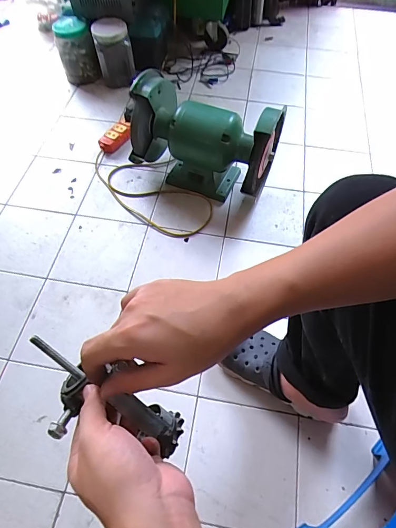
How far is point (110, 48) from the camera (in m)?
1.172
